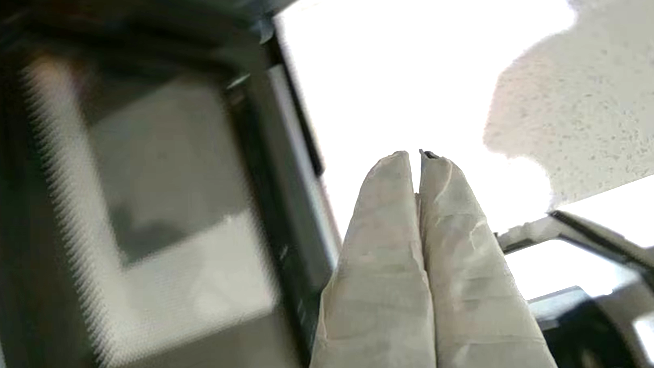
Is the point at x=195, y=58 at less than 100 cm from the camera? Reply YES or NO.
YES
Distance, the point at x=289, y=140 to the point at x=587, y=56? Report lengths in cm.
24.2 cm
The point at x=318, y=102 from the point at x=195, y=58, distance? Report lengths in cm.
10.4 cm
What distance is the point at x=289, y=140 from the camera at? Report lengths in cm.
45.4 cm
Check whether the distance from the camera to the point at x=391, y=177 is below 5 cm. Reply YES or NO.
NO
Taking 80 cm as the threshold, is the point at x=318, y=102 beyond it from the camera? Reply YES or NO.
NO
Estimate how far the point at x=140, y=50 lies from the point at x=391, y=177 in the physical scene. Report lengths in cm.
32.7 cm
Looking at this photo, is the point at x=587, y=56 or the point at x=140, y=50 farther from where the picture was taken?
the point at x=140, y=50
